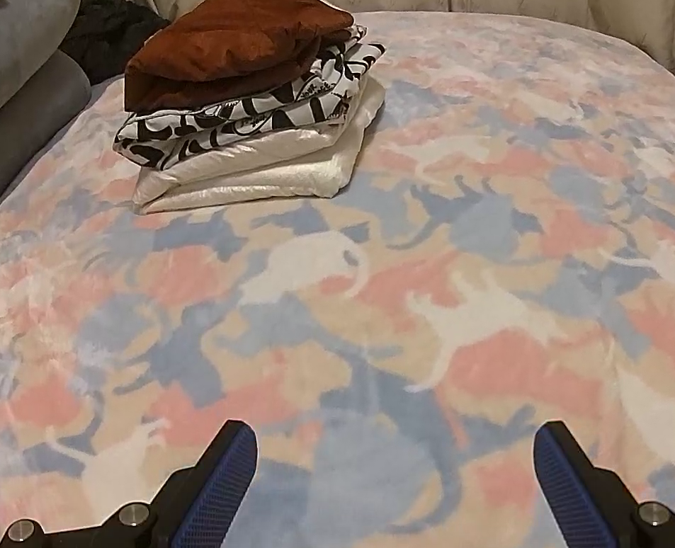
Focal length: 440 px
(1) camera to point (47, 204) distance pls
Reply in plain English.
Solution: Roughly 26.4 inches from the viewpoint.
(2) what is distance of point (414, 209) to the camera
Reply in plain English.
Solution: About 21.2 inches from the camera.
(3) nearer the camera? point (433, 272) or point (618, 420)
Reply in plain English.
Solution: The nearer one is point (618, 420).
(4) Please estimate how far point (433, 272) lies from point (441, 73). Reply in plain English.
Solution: Roughly 25.5 inches in a straight line.
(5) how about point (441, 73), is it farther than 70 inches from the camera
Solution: No
